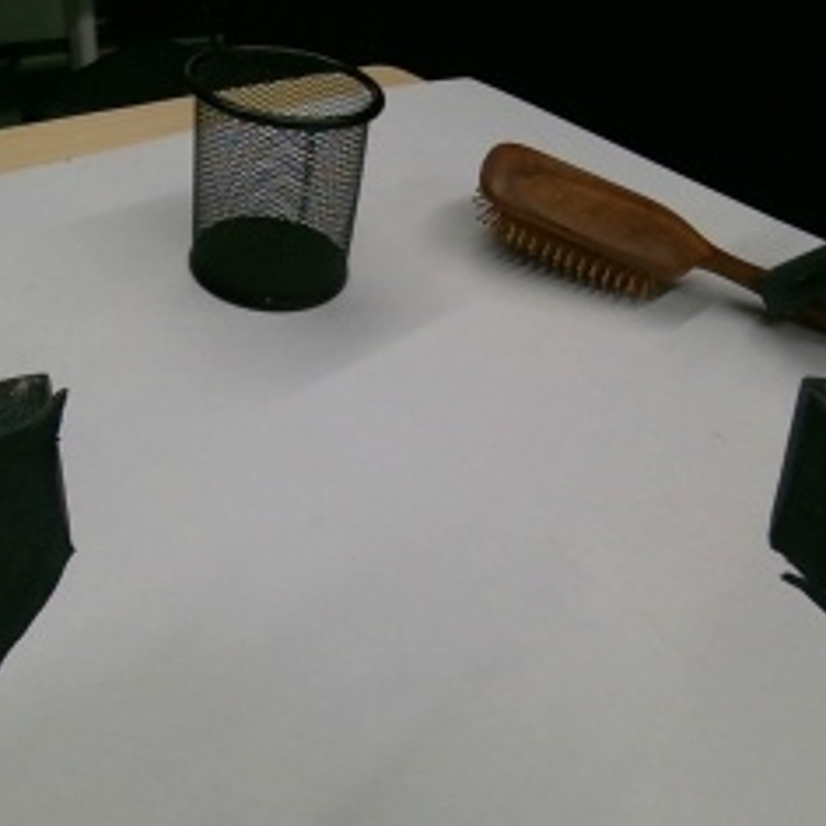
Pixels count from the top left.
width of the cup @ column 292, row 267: 0.077 meters.
